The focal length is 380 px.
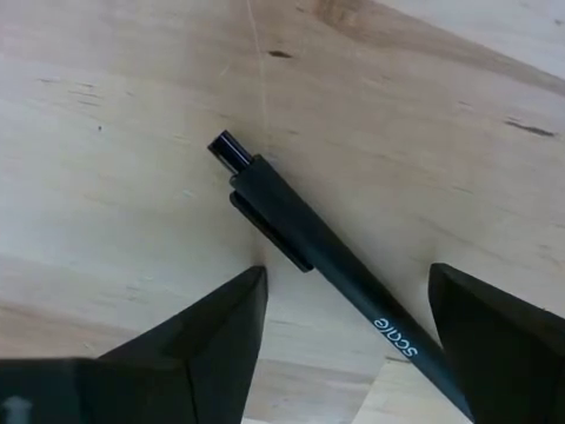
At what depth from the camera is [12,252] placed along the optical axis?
0.10m

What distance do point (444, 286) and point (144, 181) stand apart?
77mm

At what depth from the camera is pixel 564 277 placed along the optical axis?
10.3cm

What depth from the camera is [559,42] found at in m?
0.08

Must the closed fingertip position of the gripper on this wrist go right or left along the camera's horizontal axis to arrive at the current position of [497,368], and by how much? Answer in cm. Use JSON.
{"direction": "right", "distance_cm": 2.4}

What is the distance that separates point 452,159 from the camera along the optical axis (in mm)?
90

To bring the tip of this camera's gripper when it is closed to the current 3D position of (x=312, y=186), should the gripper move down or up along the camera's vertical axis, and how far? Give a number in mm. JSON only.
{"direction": "up", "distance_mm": 26}

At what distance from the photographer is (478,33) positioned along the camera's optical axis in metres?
0.08

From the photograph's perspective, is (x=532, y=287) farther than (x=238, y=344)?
Yes

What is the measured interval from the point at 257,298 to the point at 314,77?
0.05 metres

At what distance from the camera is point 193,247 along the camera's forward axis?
0.10 m

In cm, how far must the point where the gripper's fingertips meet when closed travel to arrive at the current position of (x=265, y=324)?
2.6

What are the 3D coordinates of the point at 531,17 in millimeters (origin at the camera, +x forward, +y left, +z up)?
(77, -53, 41)

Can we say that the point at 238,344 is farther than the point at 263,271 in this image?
No

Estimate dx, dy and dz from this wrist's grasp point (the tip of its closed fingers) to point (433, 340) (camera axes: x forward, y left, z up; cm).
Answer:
(0.2, -2.8, -1.9)

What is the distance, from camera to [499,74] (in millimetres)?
82

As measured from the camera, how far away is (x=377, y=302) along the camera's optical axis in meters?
0.10

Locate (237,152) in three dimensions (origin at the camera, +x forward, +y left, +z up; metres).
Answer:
(0.088, 0.010, 0.014)

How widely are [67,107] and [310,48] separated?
5.4 cm

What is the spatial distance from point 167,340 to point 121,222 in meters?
0.04

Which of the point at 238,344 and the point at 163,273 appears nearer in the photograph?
the point at 238,344

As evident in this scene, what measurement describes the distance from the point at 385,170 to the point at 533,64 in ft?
0.13

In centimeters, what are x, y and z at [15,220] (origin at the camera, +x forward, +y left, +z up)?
(9.7, 6.5, -0.2)

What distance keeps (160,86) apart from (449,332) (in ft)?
0.29

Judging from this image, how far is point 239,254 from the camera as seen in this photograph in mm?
101
